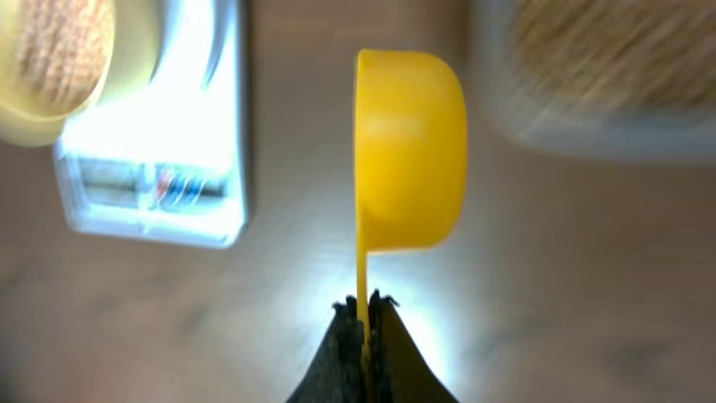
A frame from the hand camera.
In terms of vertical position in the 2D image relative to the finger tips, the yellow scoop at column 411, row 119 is further up.
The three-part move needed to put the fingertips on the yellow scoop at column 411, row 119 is 0.015 metres right, 0.051 metres up and 0.022 metres forward.
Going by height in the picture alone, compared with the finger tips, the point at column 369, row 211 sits higher.
